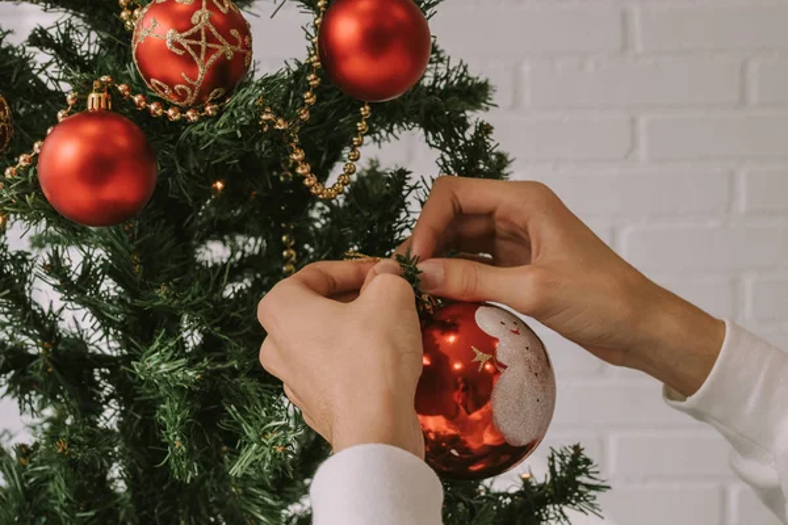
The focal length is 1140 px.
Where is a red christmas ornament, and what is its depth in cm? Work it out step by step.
Pixel: (482, 391)
Opposite edges: (481, 478), (483, 305)
Size in pixels = sqrt((483 - 481)**2 + (478 - 305)**2) = 173 px
Physical size ~ 9.8 cm
Distance = focal length * physical size / size in pixels = 1140 * 9.8 / 173 = 64.6 cm
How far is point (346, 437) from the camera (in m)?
0.59
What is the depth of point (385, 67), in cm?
66.0
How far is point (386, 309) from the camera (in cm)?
61.9
